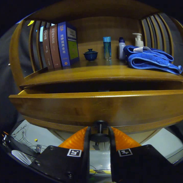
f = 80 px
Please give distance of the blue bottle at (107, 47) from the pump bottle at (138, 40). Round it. 17 cm
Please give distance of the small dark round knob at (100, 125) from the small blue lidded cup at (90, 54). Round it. 33 cm
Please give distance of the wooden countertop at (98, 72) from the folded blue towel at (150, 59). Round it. 14 cm
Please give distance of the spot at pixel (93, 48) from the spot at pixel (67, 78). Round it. 36 cm
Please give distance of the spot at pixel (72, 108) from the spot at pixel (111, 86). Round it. 9 cm
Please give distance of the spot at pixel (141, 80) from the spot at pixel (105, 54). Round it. 29 cm
